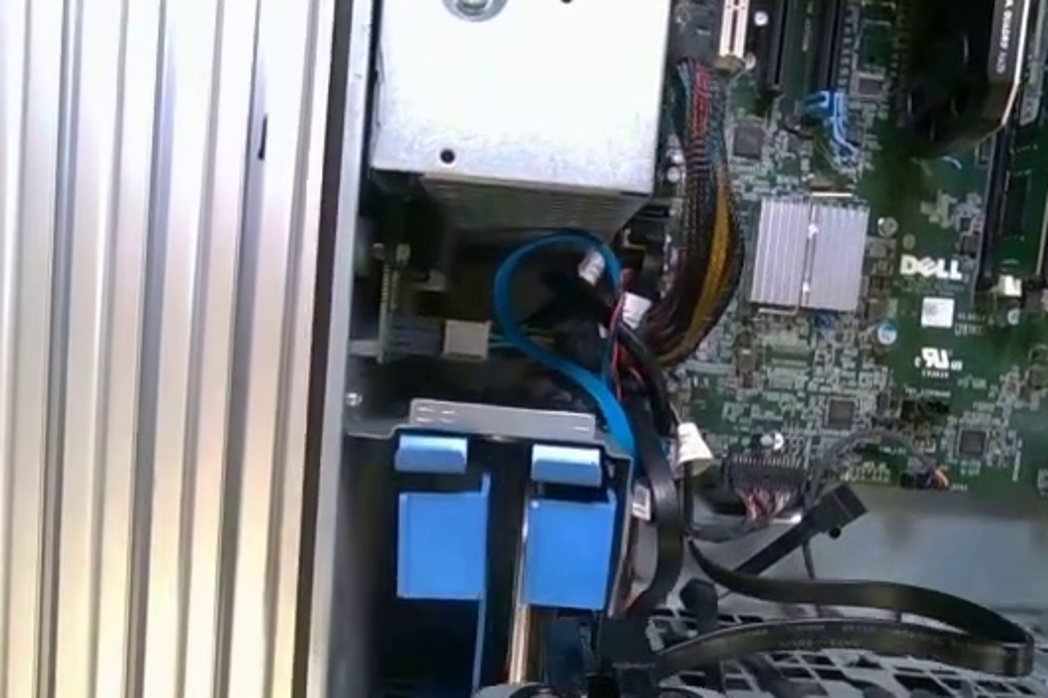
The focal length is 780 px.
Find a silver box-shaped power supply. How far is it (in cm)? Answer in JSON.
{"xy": [521, 34], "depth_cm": 16.8}
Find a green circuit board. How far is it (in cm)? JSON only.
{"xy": [999, 392], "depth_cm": 32.6}
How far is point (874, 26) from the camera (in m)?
0.308
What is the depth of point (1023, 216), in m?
0.298
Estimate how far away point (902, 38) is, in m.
0.308
